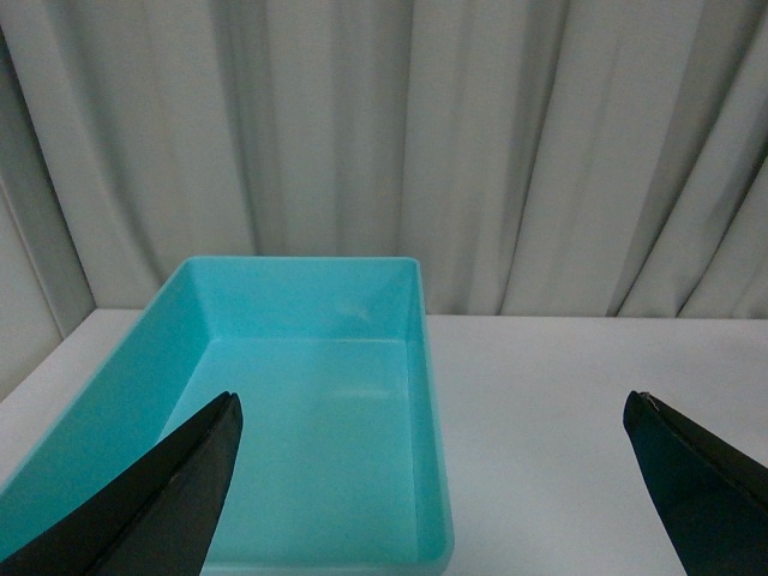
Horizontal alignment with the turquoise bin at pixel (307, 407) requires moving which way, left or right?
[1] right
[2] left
[2]
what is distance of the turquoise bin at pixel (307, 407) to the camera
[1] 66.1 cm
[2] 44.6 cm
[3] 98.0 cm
[2]
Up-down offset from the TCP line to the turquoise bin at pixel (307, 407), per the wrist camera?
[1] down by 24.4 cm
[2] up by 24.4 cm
[1]
